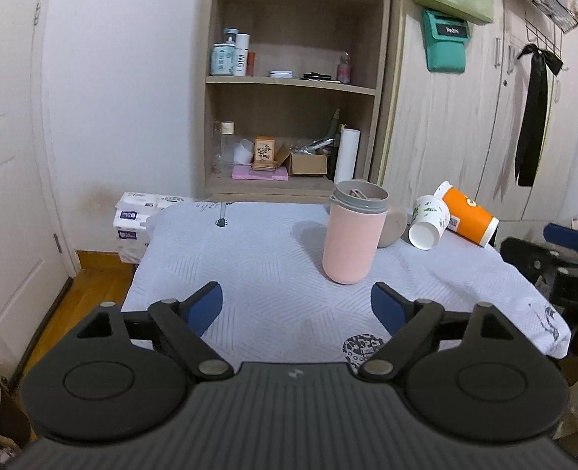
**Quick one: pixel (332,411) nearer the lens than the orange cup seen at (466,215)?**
Yes

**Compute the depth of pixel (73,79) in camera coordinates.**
The depth of pixel (73,79) is 77.5cm.

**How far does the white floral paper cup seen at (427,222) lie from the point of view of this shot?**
The white floral paper cup seen at (427,222) has a depth from the camera of 39.1cm.

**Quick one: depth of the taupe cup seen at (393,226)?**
The taupe cup seen at (393,226) sits 38.6cm from the camera.

